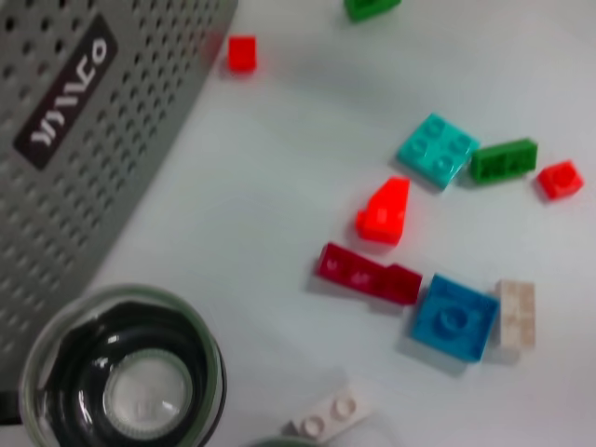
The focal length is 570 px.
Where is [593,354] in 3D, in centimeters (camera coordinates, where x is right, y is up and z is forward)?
(14.0, -5.9, 26.6)

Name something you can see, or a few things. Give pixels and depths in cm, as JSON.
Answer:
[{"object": "dark red block", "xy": [368, 272], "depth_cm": 27.2}]

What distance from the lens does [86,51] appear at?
20.1cm

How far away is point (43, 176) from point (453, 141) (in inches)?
7.85

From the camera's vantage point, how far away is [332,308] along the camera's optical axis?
0.904 ft

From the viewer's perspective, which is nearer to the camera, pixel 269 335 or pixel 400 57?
pixel 269 335

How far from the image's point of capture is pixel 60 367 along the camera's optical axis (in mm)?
236

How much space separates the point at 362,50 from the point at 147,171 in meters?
0.148

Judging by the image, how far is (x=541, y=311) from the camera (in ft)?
0.899

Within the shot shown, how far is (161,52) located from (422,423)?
202 millimetres

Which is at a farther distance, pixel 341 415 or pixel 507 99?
pixel 507 99

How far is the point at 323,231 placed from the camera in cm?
29.2

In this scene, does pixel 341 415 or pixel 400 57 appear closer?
pixel 341 415

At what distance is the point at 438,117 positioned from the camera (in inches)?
11.93

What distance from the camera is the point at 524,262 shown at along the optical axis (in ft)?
0.931

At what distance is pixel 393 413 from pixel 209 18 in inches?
8.50

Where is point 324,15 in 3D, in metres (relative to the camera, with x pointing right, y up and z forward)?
(0.020, 0.130, 0.348)

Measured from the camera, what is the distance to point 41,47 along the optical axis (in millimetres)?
180
